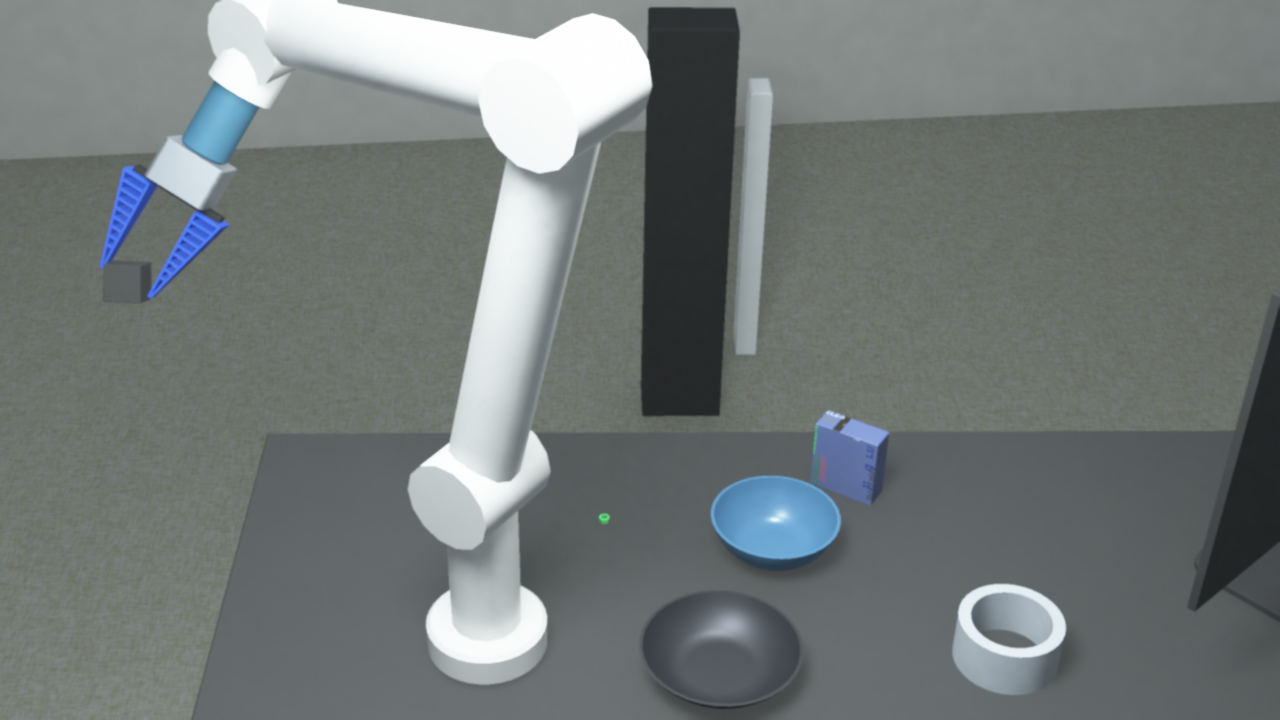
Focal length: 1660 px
Along the camera's viewing axis, pixel (94, 253) is 3.7 metres out.
From the lens, the box @ (849, 457) is about 1.7 metres away.
The camera is separated from the cube @ (127, 281) by 1.6 metres.
distance from the cube @ (127, 281) to pixel (951, 145) is roughly 2.9 metres
Between pixel (928, 535) and pixel (501, 273), the one more in the foreground is pixel (501, 273).
